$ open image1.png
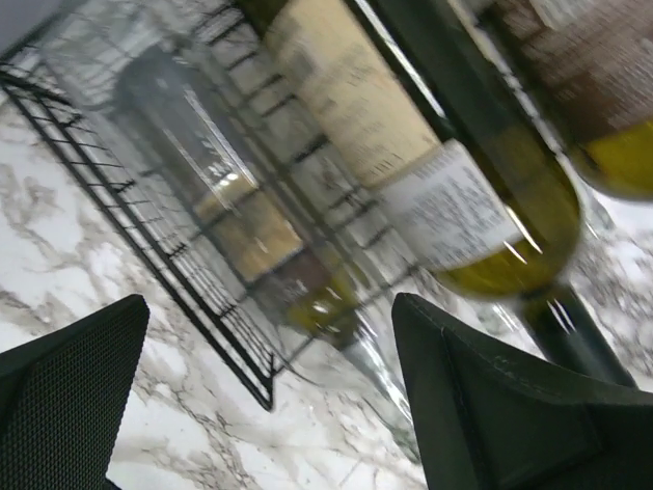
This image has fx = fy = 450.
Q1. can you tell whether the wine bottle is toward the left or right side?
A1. right

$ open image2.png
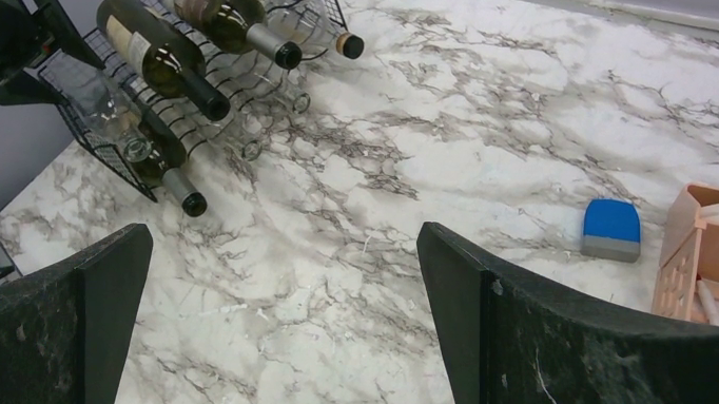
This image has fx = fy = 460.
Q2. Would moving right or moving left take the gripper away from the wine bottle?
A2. right

